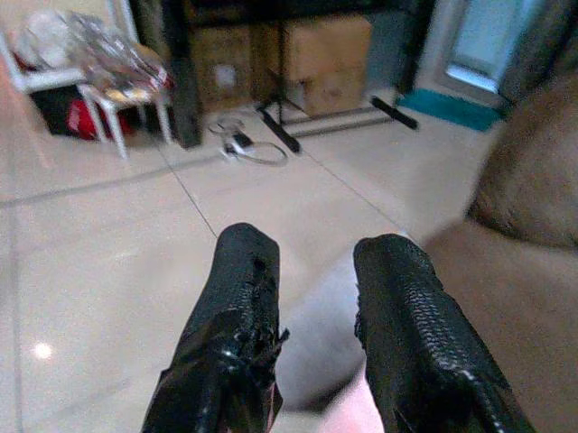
**From the camera's point of view, is the spot at pixel (105, 75) or the grey pillow at (318, 347) farther away? Answer in a sentence.**
The more distant is the spot at pixel (105, 75).

**How much distance separates the camera from the spot at pixel (74, 361) in inches? Tell me briefly.**
33.7in.

**depth of the spot at pixel (55, 389)
I need it in inches. Tell me briefly.**
Roughly 31.9in from the viewpoint.

**Okay, the spot at pixel (49, 345) versus the spot at pixel (167, 75): which one's closer to the camera? Answer in a sentence.**
The spot at pixel (49, 345) is nearer.

**What is the depth value of the spot at pixel (545, 149) in inches? Tell me briefly.**
Close to 22.3in.

